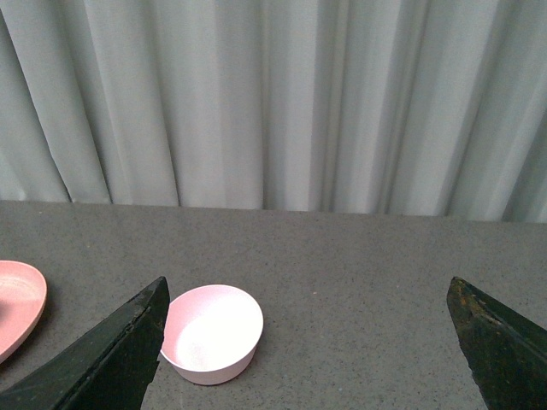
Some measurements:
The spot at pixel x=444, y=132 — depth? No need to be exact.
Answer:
Roughly 617 mm from the viewpoint.
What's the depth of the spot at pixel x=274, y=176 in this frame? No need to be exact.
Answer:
I'd say 693 mm.
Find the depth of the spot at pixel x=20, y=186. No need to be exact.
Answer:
Roughly 700 mm.
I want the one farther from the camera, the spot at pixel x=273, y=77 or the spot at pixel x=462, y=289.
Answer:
The spot at pixel x=273, y=77, I'd say.
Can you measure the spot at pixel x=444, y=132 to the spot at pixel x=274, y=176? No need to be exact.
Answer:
About 326 mm apart.
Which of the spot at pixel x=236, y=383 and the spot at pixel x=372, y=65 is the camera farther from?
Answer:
The spot at pixel x=372, y=65 lies farther out.
